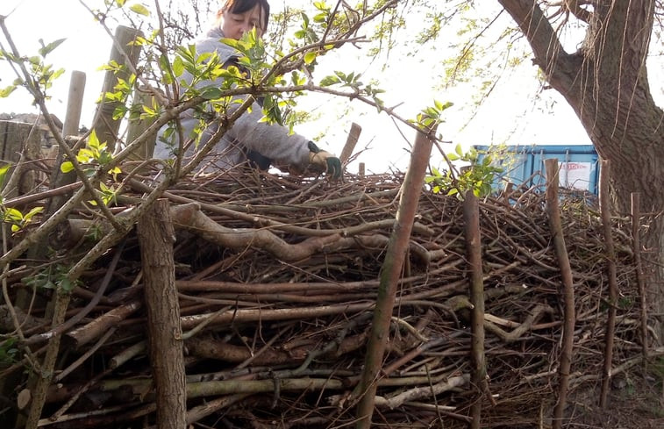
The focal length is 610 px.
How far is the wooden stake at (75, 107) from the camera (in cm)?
315.4
